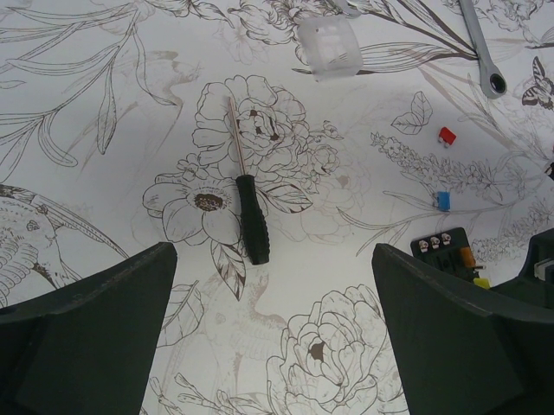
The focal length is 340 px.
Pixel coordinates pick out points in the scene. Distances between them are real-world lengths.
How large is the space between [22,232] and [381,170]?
306mm

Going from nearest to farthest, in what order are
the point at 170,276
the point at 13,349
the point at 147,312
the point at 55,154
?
the point at 13,349, the point at 147,312, the point at 170,276, the point at 55,154

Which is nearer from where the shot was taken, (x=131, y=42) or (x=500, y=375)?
(x=500, y=375)

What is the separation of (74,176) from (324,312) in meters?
0.226

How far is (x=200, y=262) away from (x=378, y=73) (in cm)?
27.2

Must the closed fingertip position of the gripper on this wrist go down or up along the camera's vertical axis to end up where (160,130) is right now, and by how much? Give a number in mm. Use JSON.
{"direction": "up", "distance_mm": 82}

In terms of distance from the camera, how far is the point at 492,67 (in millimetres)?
414

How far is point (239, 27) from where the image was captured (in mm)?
320

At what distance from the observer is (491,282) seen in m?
0.359

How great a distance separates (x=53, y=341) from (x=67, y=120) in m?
0.237

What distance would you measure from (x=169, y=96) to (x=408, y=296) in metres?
0.253

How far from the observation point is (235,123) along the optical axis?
29.3cm

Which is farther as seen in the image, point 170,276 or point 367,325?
point 367,325

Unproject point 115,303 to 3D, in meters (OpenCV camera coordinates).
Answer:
(-0.047, 0.027, 0.097)

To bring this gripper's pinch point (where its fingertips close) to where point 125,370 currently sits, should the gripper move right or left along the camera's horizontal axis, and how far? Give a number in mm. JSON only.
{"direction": "left", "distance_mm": 40}

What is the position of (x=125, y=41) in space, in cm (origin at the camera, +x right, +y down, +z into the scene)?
(-12.8, -14.0, 28.2)

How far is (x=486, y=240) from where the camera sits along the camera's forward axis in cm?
36.8

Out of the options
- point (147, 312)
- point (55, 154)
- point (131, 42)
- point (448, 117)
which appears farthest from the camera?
point (448, 117)

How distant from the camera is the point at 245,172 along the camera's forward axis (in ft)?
0.957

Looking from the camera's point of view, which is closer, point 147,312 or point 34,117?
point 147,312

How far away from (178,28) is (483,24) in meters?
0.394

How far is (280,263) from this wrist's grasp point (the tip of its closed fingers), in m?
0.141

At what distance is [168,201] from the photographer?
0.879ft

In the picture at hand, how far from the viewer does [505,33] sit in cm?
45.2

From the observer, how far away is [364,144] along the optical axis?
340 mm

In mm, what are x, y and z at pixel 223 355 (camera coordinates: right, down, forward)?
(-41, 113, 258)

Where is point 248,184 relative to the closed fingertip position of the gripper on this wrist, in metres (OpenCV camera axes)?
(-0.017, -0.038, 0.130)
